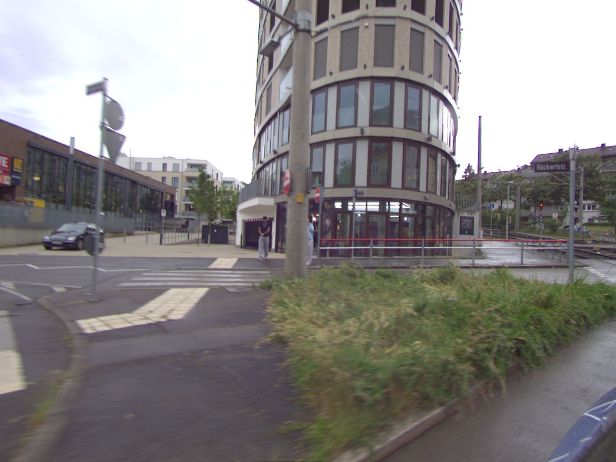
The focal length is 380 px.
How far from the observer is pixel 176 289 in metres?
8.86

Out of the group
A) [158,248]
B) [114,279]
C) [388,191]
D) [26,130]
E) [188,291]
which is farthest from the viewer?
[26,130]

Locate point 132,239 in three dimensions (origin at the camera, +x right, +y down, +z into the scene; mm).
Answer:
(-15398, 701, 32901)

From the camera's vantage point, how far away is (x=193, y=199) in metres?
31.1

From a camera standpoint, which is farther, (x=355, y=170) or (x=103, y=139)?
(x=355, y=170)

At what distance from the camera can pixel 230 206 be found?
169ft

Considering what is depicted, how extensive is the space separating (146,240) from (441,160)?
24700 mm

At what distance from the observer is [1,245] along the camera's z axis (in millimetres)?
19467

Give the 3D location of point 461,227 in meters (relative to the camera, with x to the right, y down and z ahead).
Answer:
(10.67, -0.26, 27.17)

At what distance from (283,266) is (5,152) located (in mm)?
30970

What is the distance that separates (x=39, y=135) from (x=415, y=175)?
3128cm

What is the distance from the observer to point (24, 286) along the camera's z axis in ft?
28.7

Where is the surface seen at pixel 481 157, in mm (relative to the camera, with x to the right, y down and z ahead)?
(18539, -7620, 41718)

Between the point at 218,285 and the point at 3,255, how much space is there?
12.5m

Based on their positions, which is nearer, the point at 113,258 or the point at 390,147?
the point at 113,258

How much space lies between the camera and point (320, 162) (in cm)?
2289

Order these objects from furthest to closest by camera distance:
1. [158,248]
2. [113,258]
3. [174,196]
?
[174,196] → [158,248] → [113,258]

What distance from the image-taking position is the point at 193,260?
1617cm

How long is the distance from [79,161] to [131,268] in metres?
30.5

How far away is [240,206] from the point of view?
28.9 m

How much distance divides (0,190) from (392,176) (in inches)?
1219

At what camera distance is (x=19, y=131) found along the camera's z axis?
97.1 ft
